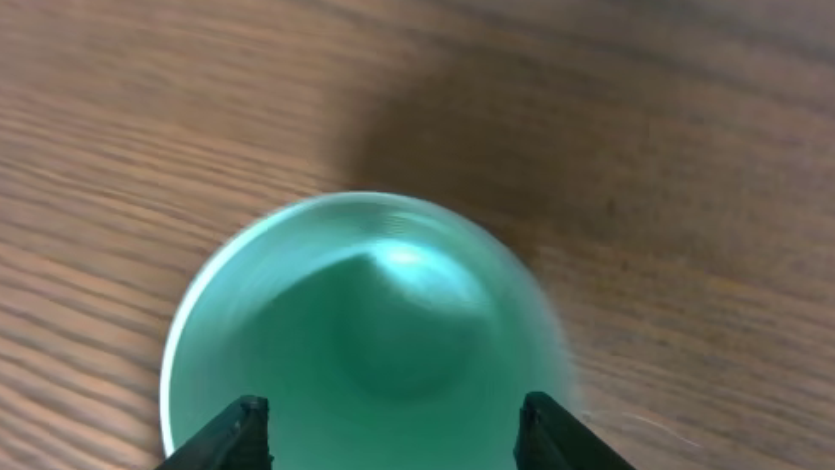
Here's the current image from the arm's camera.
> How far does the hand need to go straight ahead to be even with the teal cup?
7.3 centimeters in the pointing direction.
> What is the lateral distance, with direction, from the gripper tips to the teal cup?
That's 0.5 centimeters left.
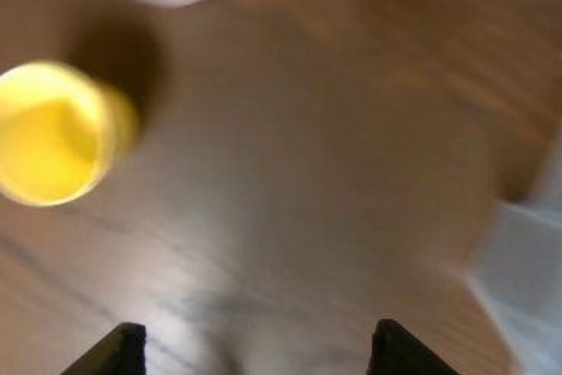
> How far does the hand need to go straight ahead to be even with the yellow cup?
24.4 centimeters in the pointing direction.
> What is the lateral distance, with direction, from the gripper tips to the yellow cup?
That's 13.1 centimeters left.
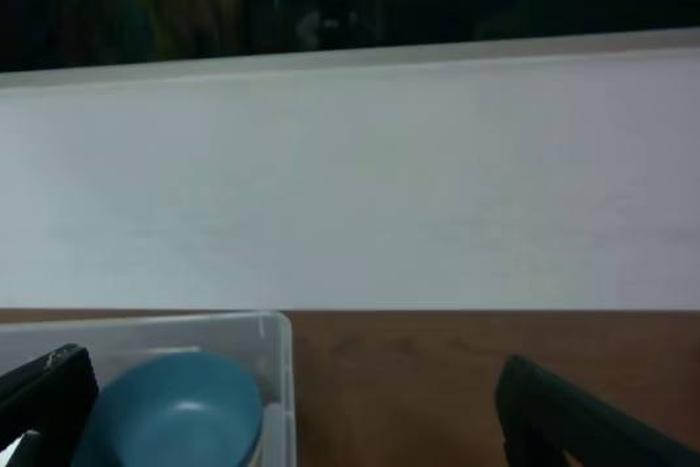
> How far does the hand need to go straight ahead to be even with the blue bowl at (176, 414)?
25.0 centimeters in the pointing direction.
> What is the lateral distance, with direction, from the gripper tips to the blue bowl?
That's 12.0 centimeters left.
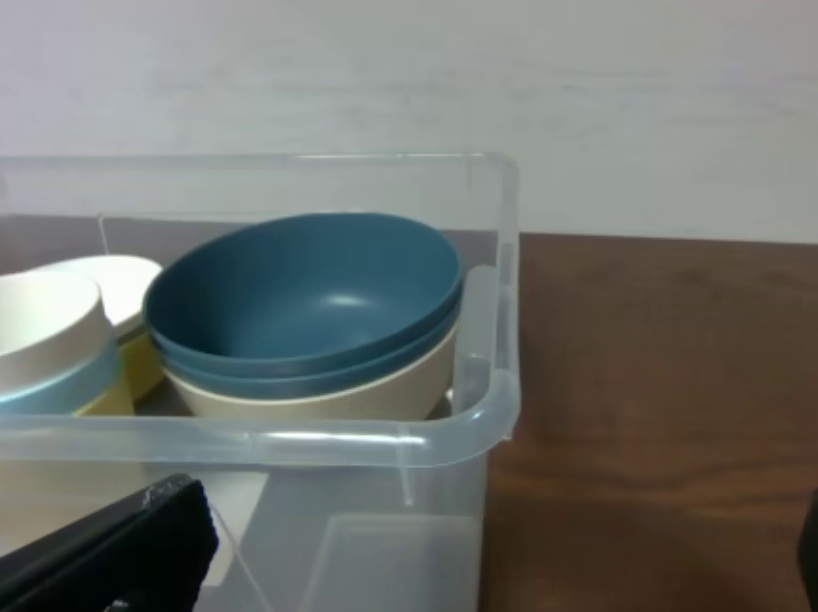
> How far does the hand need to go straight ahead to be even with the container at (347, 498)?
7.2 centimeters in the pointing direction.
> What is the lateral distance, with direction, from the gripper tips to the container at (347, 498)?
That's 4.5 centimeters left.
